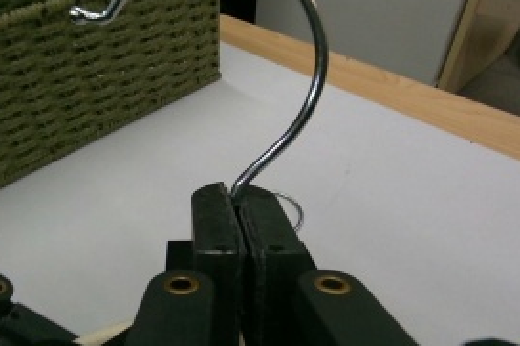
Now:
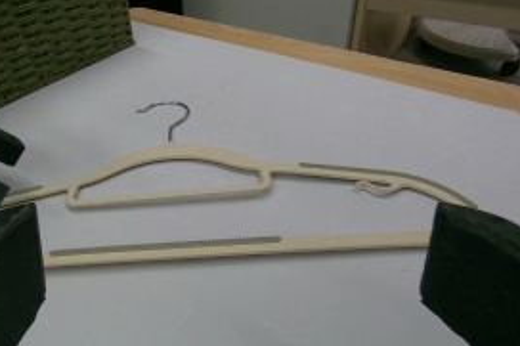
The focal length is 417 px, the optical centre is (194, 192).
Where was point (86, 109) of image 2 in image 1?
[157, 187]
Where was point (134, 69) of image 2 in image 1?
[221, 122]
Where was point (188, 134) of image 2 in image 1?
hidden
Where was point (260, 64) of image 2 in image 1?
[397, 135]
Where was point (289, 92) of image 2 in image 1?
[449, 198]
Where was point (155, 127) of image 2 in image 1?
hidden
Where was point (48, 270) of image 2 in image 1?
out of view
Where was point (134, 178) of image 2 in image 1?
hidden
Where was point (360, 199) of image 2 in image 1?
out of view
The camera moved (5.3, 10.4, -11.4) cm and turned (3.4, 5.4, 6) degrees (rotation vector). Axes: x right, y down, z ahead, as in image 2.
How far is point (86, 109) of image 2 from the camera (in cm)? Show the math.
Same point in image 1: (157, 187)
Lens distortion: small
Without the rotation = (157, 187) rotated by (-3.4, -5.4, -6) degrees = (118, 218)
Parallax in y = 218 - 109 = 109 px
Pixels from centre = 218 - 192 = 26 px
Depth = (focal length * move down - pixels from centre * move ahead) / parallax = (417 * 10.4 - 26 * (-11.4)) / 109 = (4336.8 - (-296.4)) / 109 = 4633.2 / 109 = 42.5 cm
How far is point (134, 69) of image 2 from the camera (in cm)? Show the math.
Same point in image 1: (221, 122)
Lens distortion: small
Without the rotation = (221, 122) rotated by (-3.4, -5.4, -6) degrees = (176, 147)
Parallax in y = 147 - 69 = 78 px
Pixels from centre = 147 - 192 = -45 px
Depth = (focal length * move down - pixels from centre * move ahead) / parallax = (417 * 10.4 - (-45) * (-11.4)) / 78 = (4336.8 - 513) / 78 = 3823.8 / 78 = 49.0 cm
